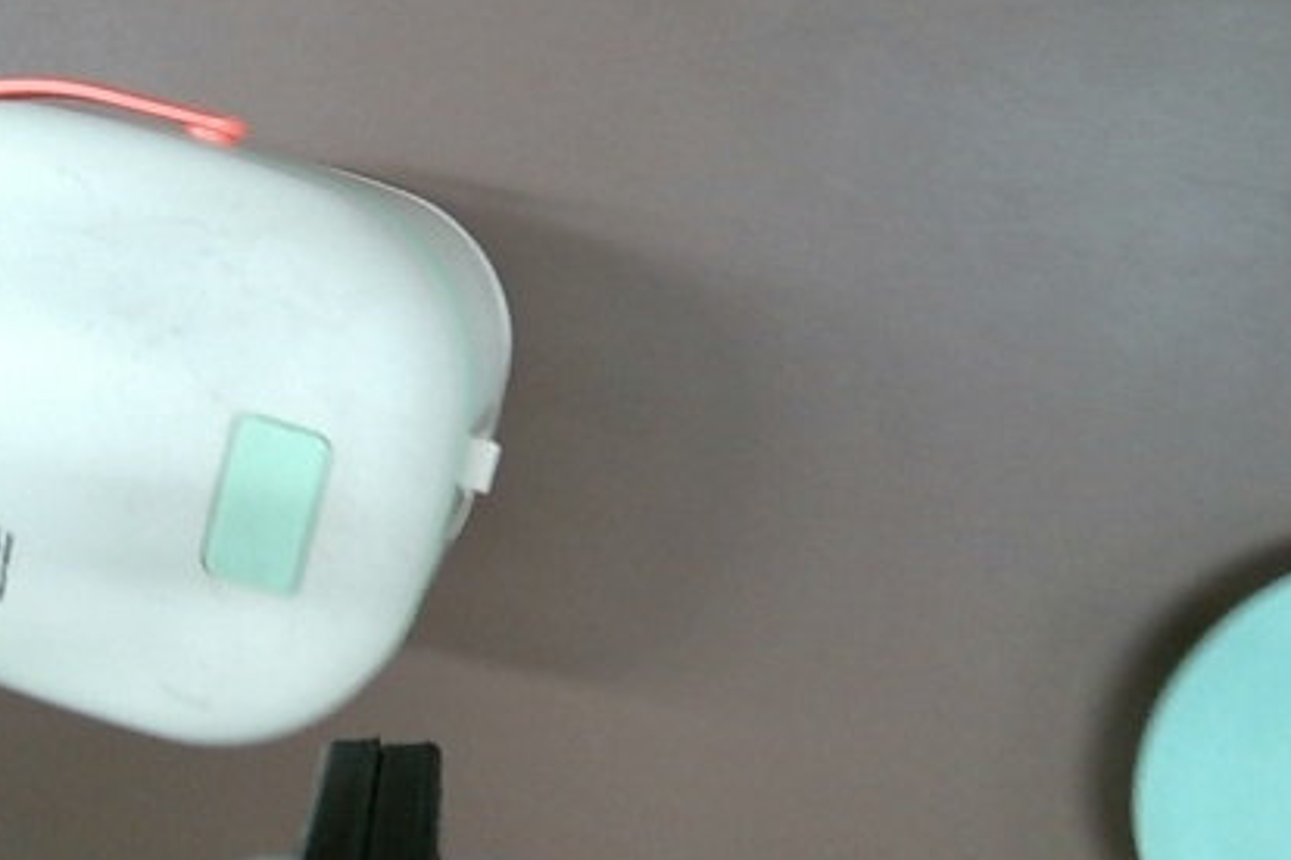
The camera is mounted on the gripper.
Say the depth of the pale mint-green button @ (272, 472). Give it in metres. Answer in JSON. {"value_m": 0.309}
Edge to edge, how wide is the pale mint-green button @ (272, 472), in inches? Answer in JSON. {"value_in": 1.0}
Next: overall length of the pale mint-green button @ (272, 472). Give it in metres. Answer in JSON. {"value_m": 0.044}
